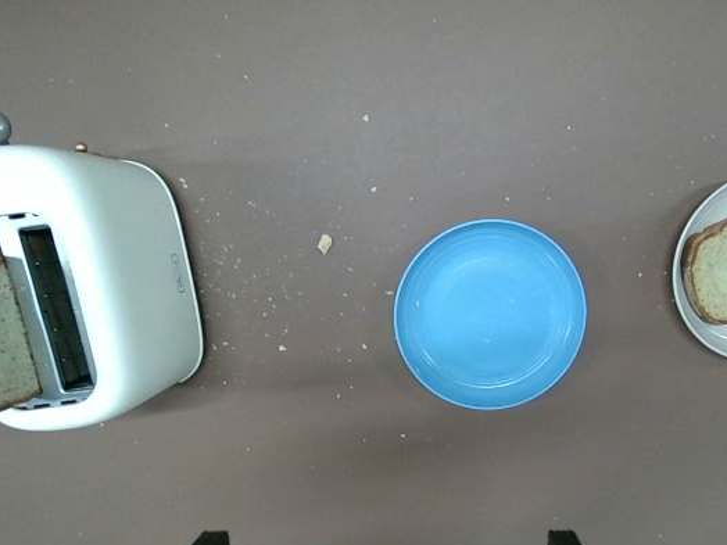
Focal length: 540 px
Keeping the gripper still, would the plate at (490, 312) need to go left to be in line with it?
1) No
2) Yes
2)

Direction in the image for moving the plate at (490, 312) to the toaster? Choose up or down.
1) down
2) up
2)

The toaster: which way does the plate at (490, 312) have to move to get there, right or left?
1) right
2) left
2)

